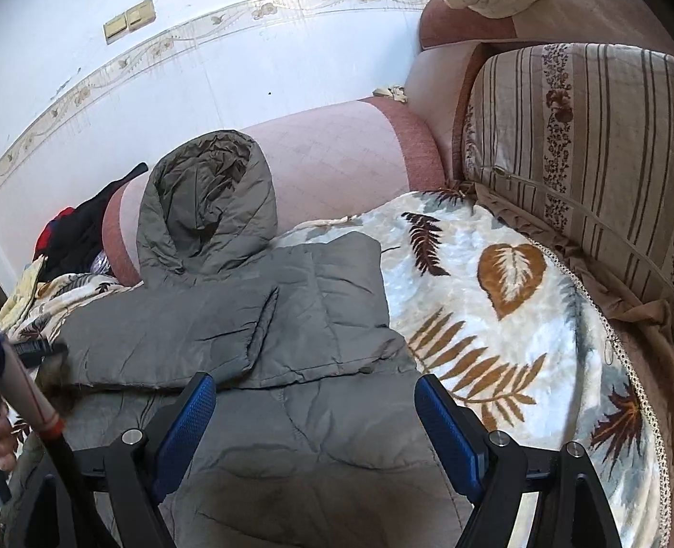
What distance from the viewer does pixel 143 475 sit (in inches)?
1.98

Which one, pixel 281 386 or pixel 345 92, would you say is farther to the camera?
pixel 345 92

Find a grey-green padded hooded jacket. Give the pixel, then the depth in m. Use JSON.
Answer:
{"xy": [234, 320], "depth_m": 0.255}

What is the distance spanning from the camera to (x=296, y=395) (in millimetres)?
235

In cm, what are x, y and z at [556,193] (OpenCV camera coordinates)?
(34.2, -13.1, 35.2)

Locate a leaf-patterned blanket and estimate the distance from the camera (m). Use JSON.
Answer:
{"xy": [512, 277], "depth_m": 0.329}

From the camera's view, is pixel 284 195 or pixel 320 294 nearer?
pixel 320 294

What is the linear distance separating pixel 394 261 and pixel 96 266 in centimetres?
72.1

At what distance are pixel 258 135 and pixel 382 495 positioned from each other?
0.653m

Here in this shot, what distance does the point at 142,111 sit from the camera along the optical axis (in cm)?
61.9

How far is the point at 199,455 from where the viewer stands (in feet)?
0.629

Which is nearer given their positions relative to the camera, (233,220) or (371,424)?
(371,424)

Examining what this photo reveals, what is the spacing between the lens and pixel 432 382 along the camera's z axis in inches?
3.98

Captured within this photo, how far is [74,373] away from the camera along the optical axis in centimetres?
23.2

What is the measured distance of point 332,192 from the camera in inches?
22.41

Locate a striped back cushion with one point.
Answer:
(584, 157)

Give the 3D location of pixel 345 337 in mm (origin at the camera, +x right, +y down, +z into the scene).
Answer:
(7, 55, 252)

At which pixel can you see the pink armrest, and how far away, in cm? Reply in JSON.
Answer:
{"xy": [335, 152], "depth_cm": 55.2}

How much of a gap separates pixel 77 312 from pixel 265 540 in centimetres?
44.2

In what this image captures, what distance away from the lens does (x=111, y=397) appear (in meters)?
0.247

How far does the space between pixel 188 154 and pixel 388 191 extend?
39.8 centimetres
